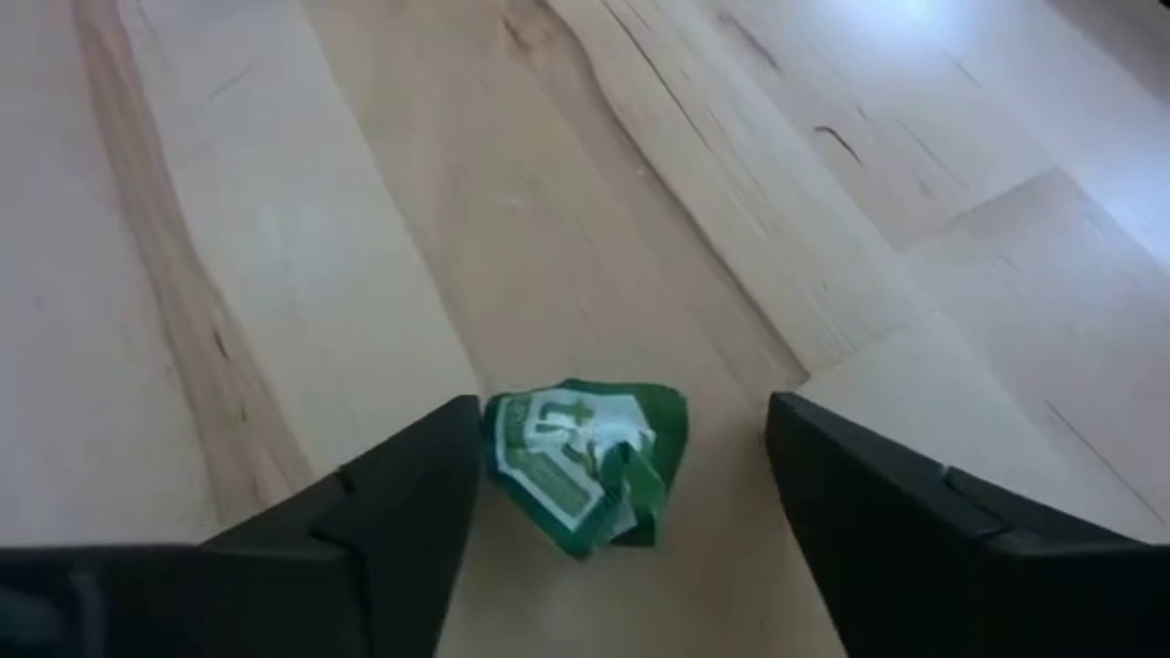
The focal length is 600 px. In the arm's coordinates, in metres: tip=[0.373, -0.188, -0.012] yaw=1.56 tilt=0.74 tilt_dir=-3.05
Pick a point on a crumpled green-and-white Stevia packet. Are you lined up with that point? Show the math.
Crumpled green-and-white Stevia packet: at (585, 461)
Going straight down, the gripper lands at: (639, 428)
Offset right in the image ≈ -0.009 m
Offset up in the image ≈ -0.008 m
Image right, in the arm's axes = (cos(yaw), sin(yaw)) = (cos(1.56), sin(1.56)) = (0.011, 1.000)
Image up, in the arm's axes = (-sin(yaw), cos(yaw)) = (-1.000, 0.011)
Move = offset right × image right + offset up × image up = -0.009 × (0.011, 1.000) + (-0.008) × (-1.000, 0.011) = (0.008, -0.009) m
Target = tip + move = (0.373, -0.188) + (0.008, -0.009) = (0.381, -0.197) m
Length of the move = √(0.008² + (-0.009)²) = 0.012 m
Lined up (within 0.02 m)? 0.012 < 0.02, so yes
